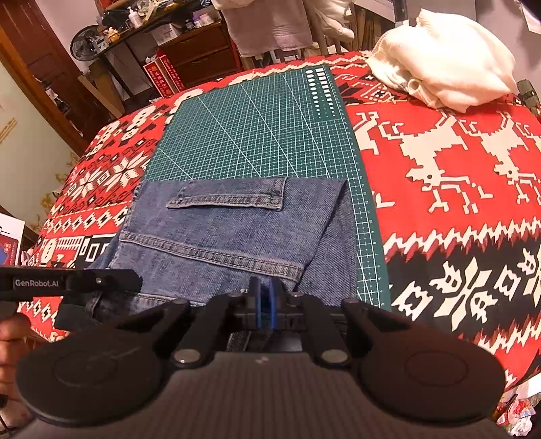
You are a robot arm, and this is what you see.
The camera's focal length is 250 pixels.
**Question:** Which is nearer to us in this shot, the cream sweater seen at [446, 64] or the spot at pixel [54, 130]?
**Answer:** cream sweater seen at [446, 64]

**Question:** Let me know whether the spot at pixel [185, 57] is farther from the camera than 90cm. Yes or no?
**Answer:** Yes.

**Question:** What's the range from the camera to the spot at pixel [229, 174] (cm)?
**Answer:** 28.8

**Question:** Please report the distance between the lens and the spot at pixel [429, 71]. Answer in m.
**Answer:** 0.215

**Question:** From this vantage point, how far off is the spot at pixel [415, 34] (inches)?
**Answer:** 8.4

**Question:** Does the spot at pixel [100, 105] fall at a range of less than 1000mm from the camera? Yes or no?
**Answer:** No.

